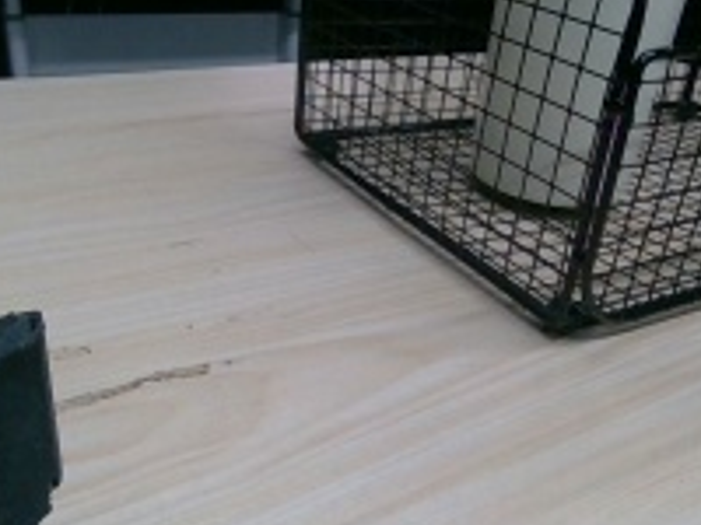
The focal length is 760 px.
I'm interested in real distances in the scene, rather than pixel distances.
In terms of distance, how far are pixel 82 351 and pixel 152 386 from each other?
3.0cm

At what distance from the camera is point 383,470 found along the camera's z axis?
8.06 inches

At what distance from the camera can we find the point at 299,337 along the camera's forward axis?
0.26 meters

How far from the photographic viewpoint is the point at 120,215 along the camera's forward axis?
33.6 cm

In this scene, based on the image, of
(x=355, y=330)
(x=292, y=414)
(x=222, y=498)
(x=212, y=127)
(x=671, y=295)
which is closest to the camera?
(x=222, y=498)

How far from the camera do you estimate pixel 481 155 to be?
393mm

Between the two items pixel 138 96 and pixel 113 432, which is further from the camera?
pixel 138 96

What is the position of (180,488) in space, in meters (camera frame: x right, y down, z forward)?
(-0.043, 0.058, 0.193)

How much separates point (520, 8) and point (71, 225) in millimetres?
218

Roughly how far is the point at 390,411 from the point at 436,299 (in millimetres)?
72

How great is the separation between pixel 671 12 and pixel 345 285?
18.0 cm

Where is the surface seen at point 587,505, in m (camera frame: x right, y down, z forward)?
(0.062, 0.064, 0.198)

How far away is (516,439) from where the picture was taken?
221 mm

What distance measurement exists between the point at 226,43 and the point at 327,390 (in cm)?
207.2

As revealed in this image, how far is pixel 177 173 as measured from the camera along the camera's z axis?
38.2cm

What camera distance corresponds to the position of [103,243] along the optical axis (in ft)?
1.02

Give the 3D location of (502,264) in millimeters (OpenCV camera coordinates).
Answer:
(64, 1, 317)

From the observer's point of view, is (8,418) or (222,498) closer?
(8,418)

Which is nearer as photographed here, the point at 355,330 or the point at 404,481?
the point at 404,481

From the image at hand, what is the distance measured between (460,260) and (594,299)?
0.05 m

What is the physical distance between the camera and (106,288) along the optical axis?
27.9cm

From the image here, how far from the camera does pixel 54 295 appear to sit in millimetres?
272

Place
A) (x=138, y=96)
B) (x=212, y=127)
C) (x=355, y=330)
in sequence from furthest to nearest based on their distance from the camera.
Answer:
(x=138, y=96) → (x=212, y=127) → (x=355, y=330)
